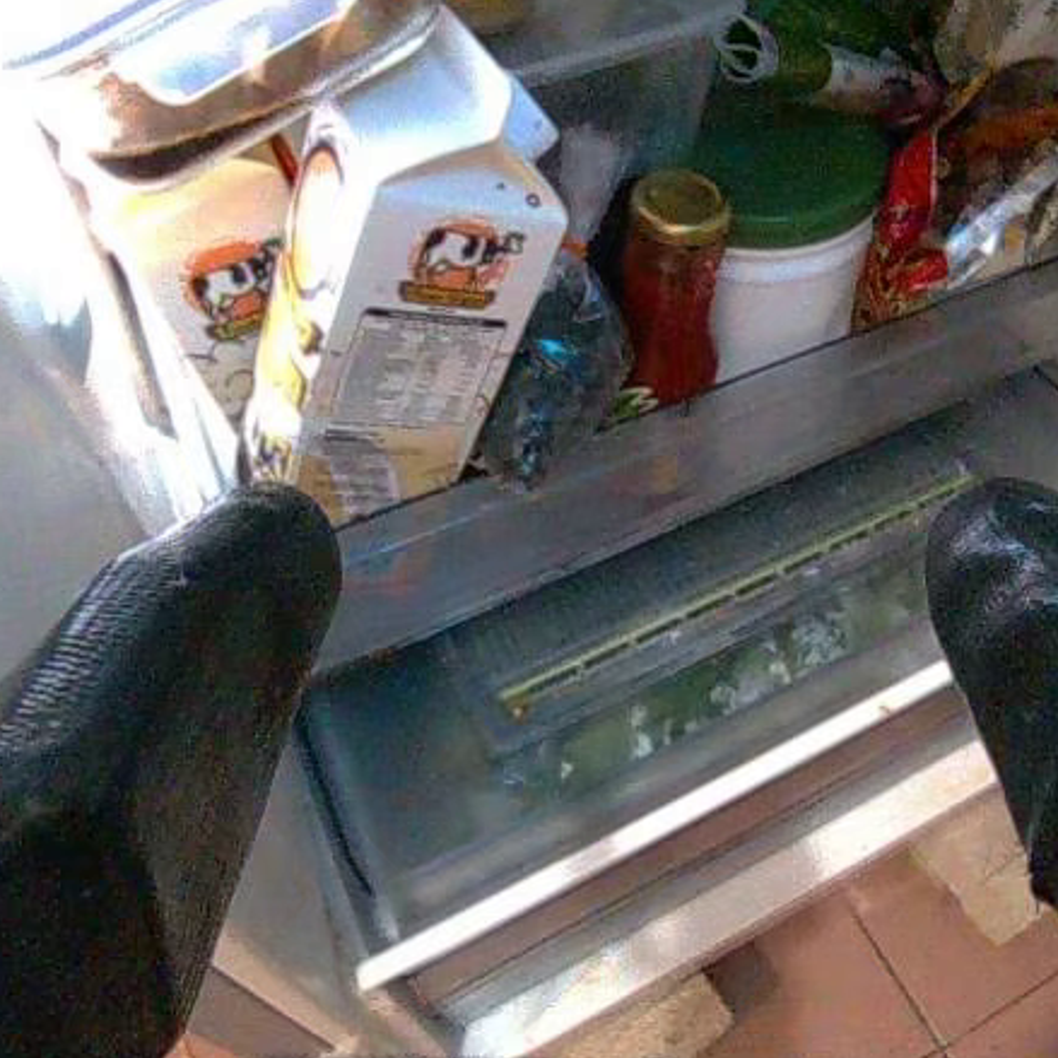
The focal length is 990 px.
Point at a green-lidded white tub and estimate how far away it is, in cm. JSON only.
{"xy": [806, 230], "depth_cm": 39.8}
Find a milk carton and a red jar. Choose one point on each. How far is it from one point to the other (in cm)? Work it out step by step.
Milk carton: pixel (406, 275), depth ≈ 30.7 cm
Red jar: pixel (671, 275), depth ≈ 37.7 cm
Difference in the image plane ≈ 9.1 cm
Depth difference = 37.7 − 30.7 = 7.0 cm
Straight-line distance = √(difference in the image plane² + depth difference²) = √(9.1² + 7.0²) = 11.5 cm
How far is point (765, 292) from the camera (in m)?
0.411
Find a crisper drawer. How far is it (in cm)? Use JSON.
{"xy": [707, 639], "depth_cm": 47.8}
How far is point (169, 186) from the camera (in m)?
0.293
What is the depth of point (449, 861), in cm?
41.9
